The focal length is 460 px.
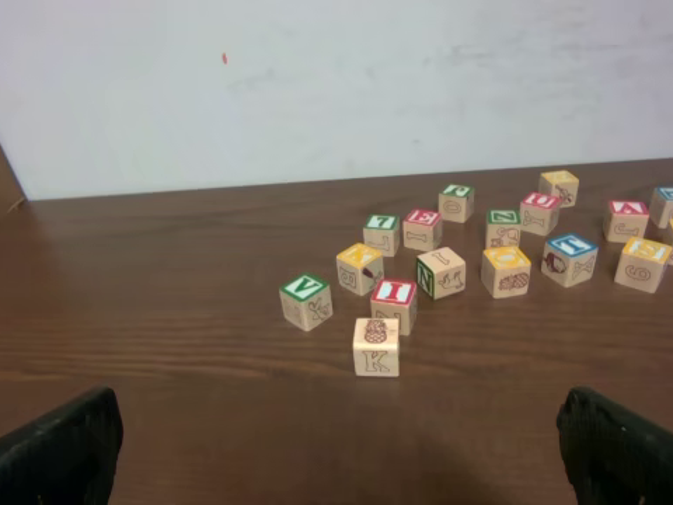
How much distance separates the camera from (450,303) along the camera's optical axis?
0.376 meters

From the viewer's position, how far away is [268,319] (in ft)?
1.263

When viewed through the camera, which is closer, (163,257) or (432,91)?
(163,257)

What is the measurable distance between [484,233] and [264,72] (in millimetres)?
329

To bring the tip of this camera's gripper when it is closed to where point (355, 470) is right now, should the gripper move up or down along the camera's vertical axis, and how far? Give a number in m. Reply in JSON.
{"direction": "down", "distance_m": 0.091}

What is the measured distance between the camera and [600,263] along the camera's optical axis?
1.315 ft

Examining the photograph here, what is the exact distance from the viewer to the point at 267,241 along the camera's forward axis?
19.57 inches

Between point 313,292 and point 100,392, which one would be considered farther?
point 313,292

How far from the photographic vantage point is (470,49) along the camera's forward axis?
0.529 meters

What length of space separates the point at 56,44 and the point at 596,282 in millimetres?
662

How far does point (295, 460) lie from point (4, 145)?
64.6cm

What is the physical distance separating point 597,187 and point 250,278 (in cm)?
40.7

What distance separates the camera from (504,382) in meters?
0.303

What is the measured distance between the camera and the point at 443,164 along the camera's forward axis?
60.4cm

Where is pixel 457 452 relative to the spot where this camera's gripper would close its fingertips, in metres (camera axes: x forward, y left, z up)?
(0.168, -0.071, -0.082)

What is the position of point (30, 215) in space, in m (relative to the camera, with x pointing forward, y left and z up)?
(0.636, 0.432, 0.052)

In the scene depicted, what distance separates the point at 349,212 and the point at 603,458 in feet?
1.520

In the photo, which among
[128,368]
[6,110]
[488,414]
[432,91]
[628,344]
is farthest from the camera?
[6,110]

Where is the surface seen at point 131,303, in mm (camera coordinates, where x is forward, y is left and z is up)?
(425, 192, -48)

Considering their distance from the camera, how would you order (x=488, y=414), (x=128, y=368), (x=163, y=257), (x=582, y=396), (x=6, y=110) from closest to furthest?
(x=582, y=396) < (x=488, y=414) < (x=128, y=368) < (x=163, y=257) < (x=6, y=110)

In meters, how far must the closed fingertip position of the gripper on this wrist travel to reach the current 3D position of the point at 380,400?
0.218

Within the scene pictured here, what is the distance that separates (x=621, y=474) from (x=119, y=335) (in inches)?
15.30

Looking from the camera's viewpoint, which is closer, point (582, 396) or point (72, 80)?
point (582, 396)

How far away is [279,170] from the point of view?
0.628 meters

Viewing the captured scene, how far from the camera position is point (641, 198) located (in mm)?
491

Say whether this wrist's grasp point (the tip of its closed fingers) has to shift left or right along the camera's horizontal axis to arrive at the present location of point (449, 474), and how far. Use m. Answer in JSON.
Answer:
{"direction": "right", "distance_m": 0.064}

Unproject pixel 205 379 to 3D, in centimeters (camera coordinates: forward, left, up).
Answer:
(33.4, 9.6, -9.3)
